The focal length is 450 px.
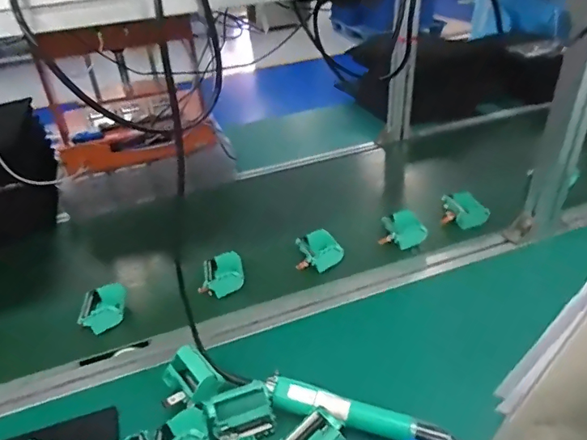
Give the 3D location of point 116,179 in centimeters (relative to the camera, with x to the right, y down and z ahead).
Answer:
(-38.8, -8.8, 98.0)

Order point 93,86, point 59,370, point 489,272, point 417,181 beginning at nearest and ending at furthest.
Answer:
1. point 59,370
2. point 489,272
3. point 93,86
4. point 417,181

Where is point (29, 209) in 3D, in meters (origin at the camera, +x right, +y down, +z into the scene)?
(-0.548, -0.021, 0.928)

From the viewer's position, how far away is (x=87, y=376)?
628 millimetres

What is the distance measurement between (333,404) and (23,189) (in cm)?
75.6

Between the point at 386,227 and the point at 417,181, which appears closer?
the point at 386,227

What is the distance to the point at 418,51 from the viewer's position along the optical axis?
104.9 centimetres

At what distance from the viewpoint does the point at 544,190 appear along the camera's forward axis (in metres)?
0.776

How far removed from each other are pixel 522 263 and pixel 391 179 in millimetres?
423

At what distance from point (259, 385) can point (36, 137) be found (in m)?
0.814

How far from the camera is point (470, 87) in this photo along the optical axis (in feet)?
3.861

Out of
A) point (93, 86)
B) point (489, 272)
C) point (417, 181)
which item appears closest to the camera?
point (489, 272)

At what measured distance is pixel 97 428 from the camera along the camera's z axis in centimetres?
54.6

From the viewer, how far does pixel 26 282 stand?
933 mm

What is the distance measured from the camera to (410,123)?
1181 mm

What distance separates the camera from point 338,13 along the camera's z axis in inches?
51.60

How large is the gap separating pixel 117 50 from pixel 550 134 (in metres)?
0.841

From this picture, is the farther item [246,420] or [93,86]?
[93,86]

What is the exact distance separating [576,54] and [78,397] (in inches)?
32.63

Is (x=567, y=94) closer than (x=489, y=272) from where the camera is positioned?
Yes

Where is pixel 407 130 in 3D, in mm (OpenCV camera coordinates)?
(296, -233, 1188)

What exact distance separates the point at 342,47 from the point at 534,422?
119.7 cm

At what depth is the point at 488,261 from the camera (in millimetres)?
773
